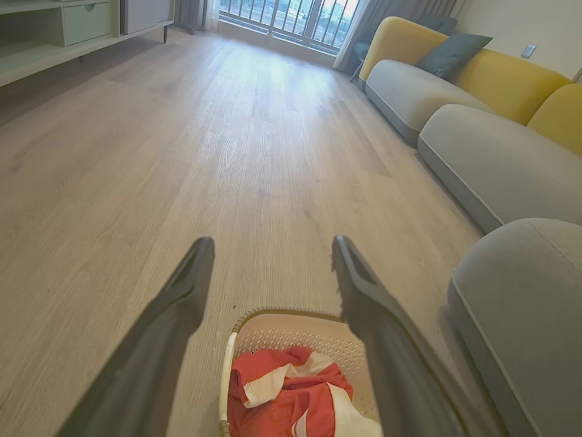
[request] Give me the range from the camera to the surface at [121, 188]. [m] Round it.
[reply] 0.86 m.
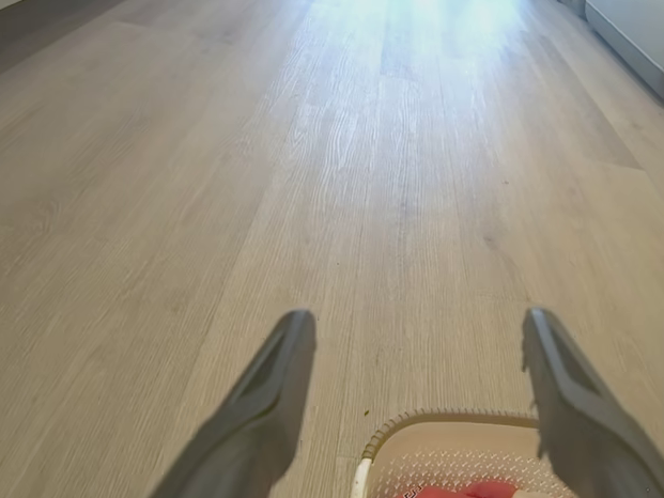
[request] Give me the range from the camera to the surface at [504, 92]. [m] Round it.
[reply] 1.60 m.
